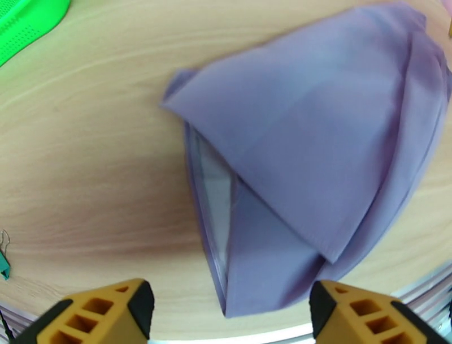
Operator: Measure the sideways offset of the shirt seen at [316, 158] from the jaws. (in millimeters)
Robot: right: 68 mm
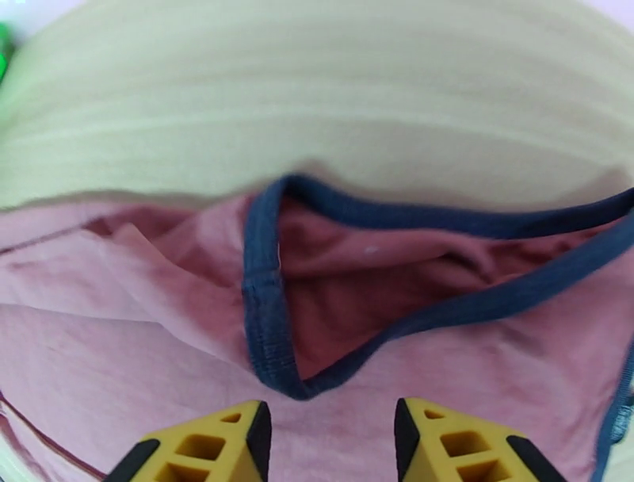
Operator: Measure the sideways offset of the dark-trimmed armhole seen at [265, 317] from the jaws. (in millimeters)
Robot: left: 30 mm
